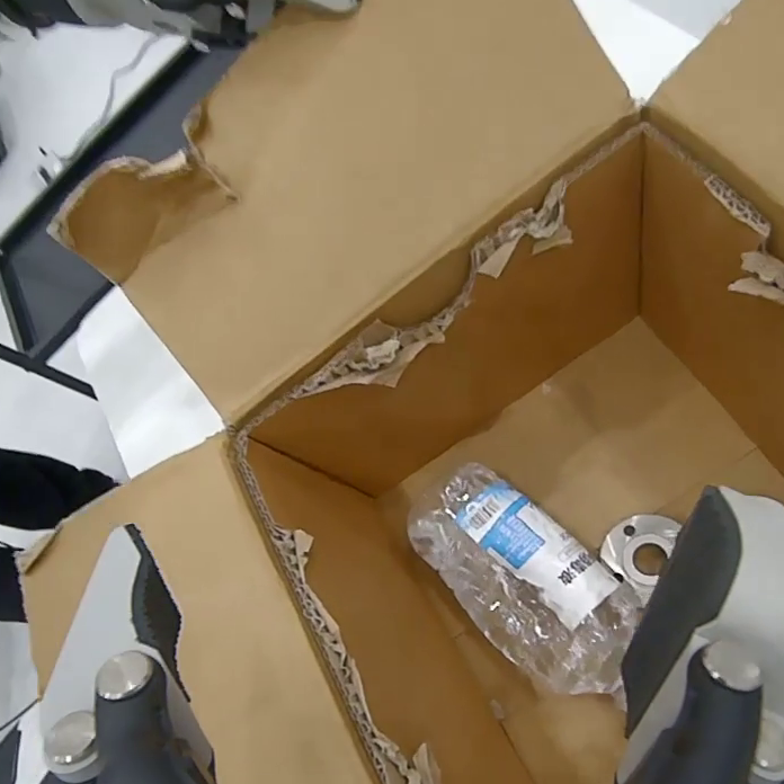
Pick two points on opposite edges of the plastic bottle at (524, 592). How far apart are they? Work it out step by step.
Real size ≈ 7.5 cm
Edge pixels: (487, 637), (572, 537)
Size in pixels = √((572 − 487)² + (637 − 537)²) = 131 px
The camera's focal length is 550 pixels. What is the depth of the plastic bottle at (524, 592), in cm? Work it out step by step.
Distance from the camera = focal length × real size / size in pixels = 550 × 7.5 / 131 = 31.5 cm
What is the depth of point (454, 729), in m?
0.259
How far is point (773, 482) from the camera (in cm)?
31.7
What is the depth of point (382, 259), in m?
0.243
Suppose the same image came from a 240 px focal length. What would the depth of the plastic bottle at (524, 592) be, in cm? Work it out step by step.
Distance from the camera = focal length × real size / size in pixels = 240 × 7.5 / 131 = 13.7 cm
